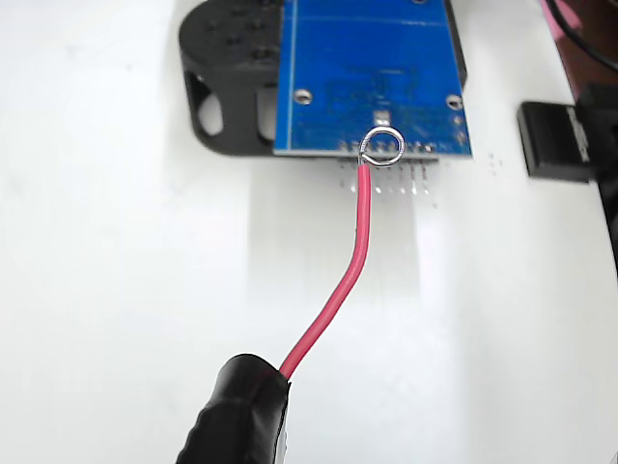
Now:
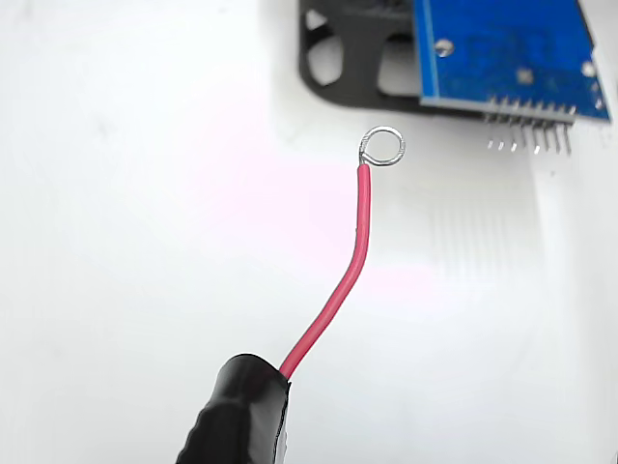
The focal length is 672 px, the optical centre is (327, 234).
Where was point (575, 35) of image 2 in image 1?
[445, 68]
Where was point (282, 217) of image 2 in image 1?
[171, 264]
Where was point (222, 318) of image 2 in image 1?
[119, 358]
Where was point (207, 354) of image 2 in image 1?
[106, 390]
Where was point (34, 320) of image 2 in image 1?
out of view
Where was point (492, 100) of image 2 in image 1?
[344, 145]
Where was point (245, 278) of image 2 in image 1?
[139, 321]
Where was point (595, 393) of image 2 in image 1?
[477, 420]
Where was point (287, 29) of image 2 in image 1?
[183, 83]
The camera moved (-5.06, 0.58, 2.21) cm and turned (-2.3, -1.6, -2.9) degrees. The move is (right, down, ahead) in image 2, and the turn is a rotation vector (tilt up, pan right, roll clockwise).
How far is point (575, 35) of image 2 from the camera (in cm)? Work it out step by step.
Same point in image 1: (445, 68)
Lens distortion: too large to triangulate
Depth by eye ≈ 29.3 cm
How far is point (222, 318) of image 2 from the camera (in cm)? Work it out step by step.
Same point in image 1: (119, 358)
Lens distortion: too large to triangulate
Depth by eye ≈ 29.6 cm
